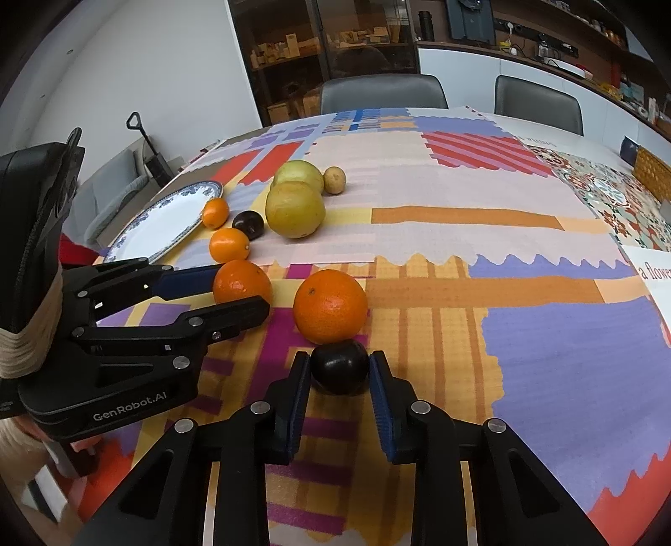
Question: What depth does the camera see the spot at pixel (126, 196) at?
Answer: 52.2 inches

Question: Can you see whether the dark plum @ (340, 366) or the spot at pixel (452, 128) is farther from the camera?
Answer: The spot at pixel (452, 128)

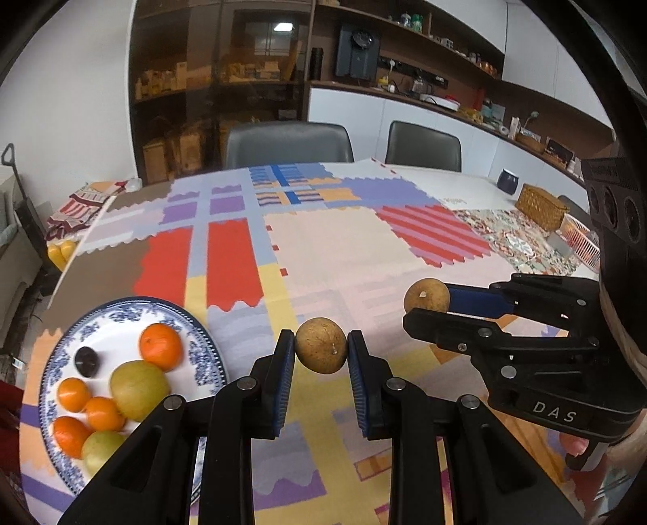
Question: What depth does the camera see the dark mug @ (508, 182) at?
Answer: 28.5 inches

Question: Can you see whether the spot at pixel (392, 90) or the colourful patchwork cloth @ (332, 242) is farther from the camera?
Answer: The spot at pixel (392, 90)

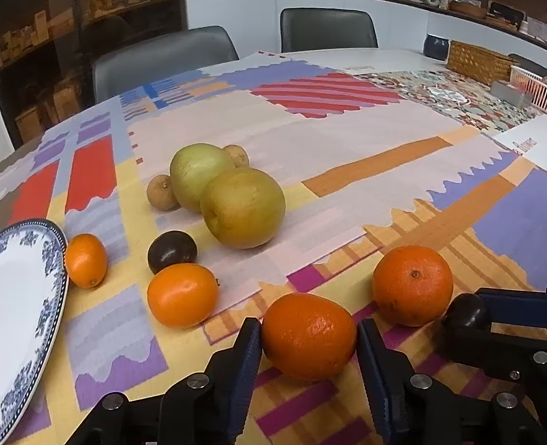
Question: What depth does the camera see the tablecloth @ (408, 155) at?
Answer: 10.2 inches

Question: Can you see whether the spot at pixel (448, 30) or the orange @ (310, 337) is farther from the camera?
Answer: The spot at pixel (448, 30)

